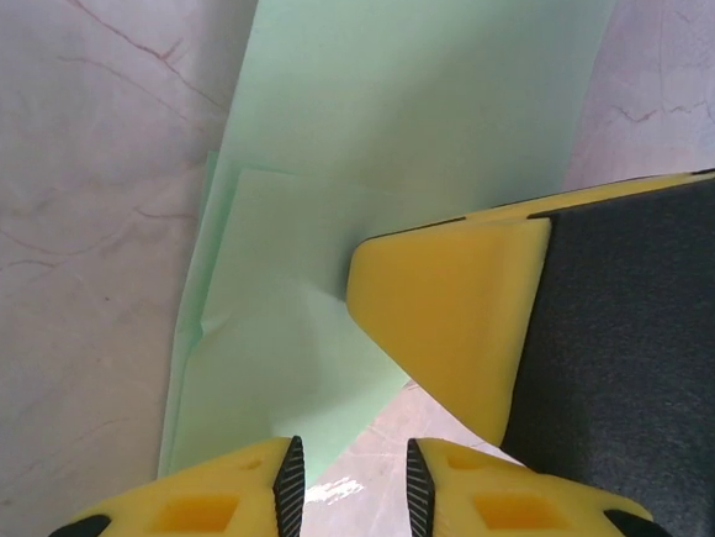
how far is it the spot at [109, 246] to the spot at [709, 311]
[A] 8.3 cm [B] 17.5 cm
A
How far is the spot at [83, 36] located from the spot at [435, 520]?
[A] 8.2 cm [B] 16.7 cm [C] 4.0 cm
A
Tell me the distance from the viewpoint to the spot at [435, 520].
[A] 3.4 cm [B] 7.0 cm
B
distance from camera to the spot at [645, 89]?
[A] 42.6 cm [B] 15.2 cm [C] 25.4 cm
B
Give me the depth of the spot at [218, 205].
[A] 3.0 cm [B] 12.7 cm [C] 4.9 cm [D] 7.8 cm
D
Give the depth of the spot at [83, 36] relative to the camera.
[A] 6.1 cm [B] 9.3 cm
A
